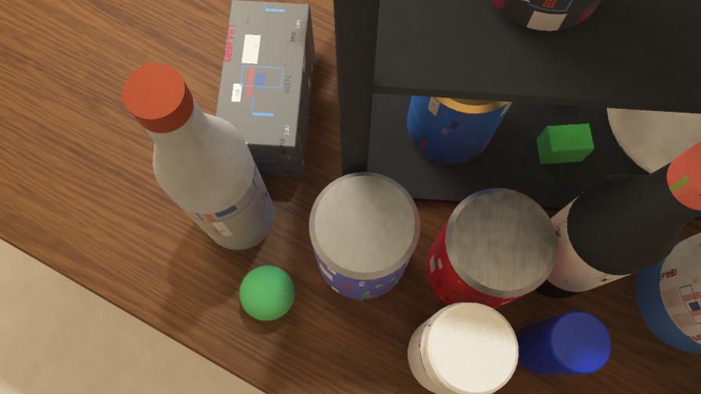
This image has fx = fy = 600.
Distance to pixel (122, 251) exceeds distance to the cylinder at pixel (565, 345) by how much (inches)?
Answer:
4.3
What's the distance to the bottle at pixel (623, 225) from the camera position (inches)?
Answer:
13.2
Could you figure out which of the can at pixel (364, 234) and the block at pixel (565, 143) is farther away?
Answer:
block
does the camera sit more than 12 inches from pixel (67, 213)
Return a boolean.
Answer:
true
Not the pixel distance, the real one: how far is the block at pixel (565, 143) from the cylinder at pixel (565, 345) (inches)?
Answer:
6.8
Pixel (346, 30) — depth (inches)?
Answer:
10.0
